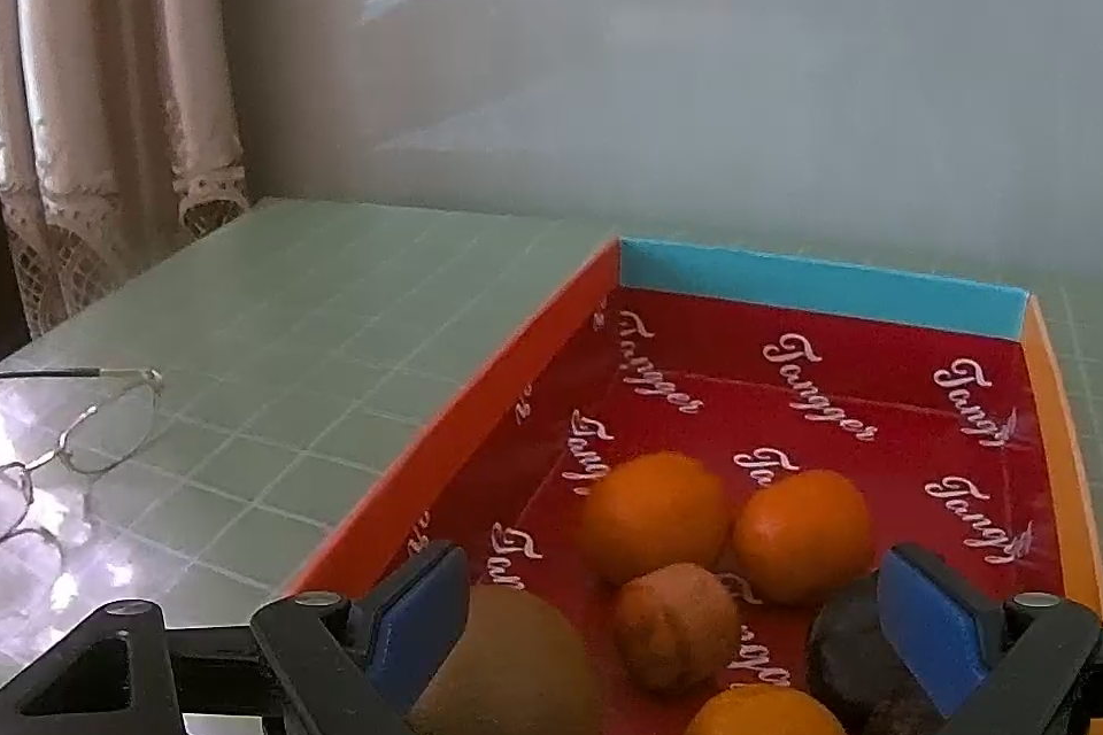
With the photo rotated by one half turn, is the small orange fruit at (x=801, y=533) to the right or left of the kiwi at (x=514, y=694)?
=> left
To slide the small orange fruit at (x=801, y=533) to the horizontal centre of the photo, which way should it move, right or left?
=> left
